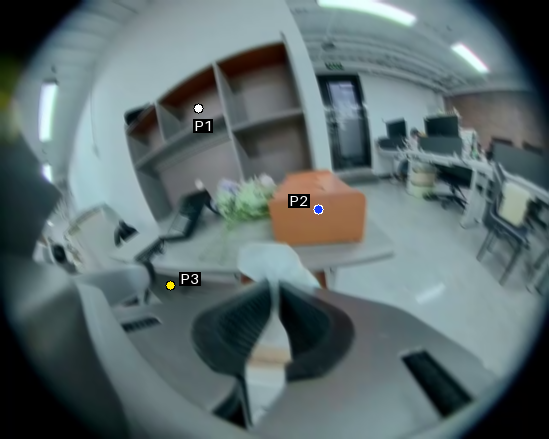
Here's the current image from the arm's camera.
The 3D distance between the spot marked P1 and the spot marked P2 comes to 0.706 m.
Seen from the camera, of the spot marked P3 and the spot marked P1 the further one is the spot marked P3.
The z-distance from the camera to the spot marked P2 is 0.183 m.
